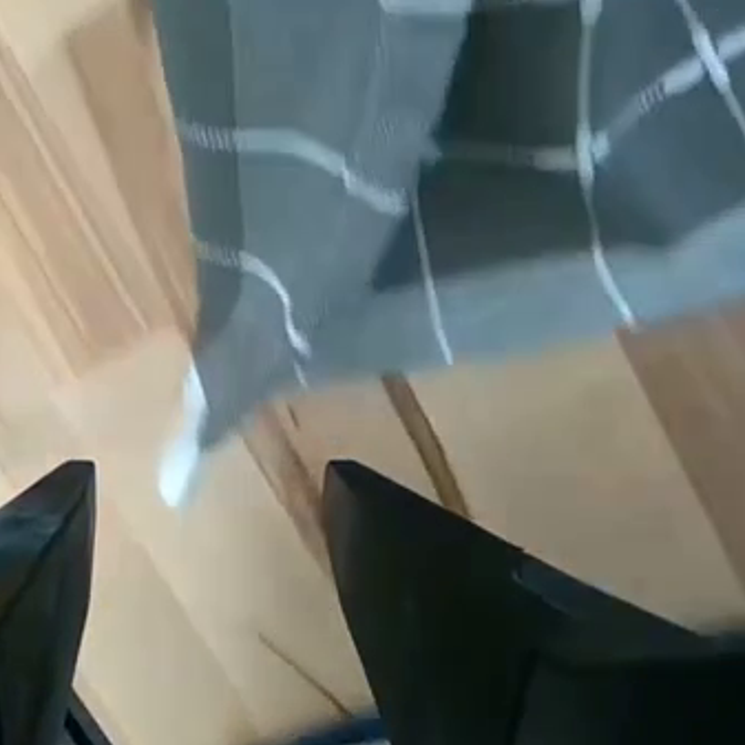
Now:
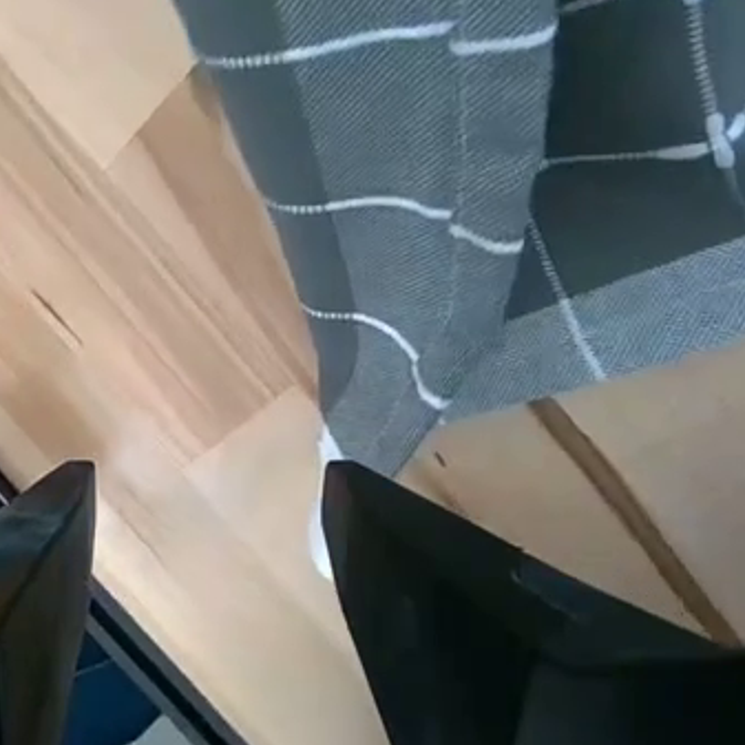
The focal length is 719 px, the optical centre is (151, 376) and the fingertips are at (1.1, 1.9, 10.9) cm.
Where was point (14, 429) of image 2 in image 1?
out of view
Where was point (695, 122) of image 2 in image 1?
[567, 132]
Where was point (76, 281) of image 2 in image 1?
out of view
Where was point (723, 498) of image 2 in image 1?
[525, 489]
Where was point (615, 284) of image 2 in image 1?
[475, 273]
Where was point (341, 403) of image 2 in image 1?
[213, 349]
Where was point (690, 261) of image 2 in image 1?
[540, 265]
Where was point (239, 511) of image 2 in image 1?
[99, 443]
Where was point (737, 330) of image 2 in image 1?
[567, 335]
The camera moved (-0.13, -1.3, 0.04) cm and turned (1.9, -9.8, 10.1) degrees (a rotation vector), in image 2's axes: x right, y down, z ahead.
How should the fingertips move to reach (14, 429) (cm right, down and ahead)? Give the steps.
In image 1: out of view, so can't triangulate
Estimated depth ~ 22.0 cm
Right of the camera = (x - centre x) * depth / focal length = (14 - 151) * 22.0 / 719 = -4.2 cm
Down from the camera = (y - centre y) * depth / focal length = (429 - 376) * 22.0 / 719 = 1.6 cm
Offset = (right, down, depth) - fingertips = (-4.2, 1.6, 22.0) - (1.1, 1.9, 10.9) = (-5.3, -0.3, 11.1) cm
If I closed now, would that point be between the fingertips? no
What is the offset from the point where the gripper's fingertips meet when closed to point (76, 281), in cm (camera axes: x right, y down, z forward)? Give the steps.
In image 1: out of view, so can't triangulate
Estimated depth ~ 19.4 cm
Right of the camera = (x - centre x) * depth / focal length = (76 - 151) * 19.4 / 719 = -2.0 cm
Down from the camera = (y - centre y) * depth / focal length = (281 - 376) * 19.4 / 719 = -2.6 cm
Offset = (right, down, depth) - fingertips = (-2.0, -2.6, 19.4) - (1.1, 1.9, 10.9) = (-3.1, -4.5, 8.5) cm
If I closed now, would that point be between the fingertips? no
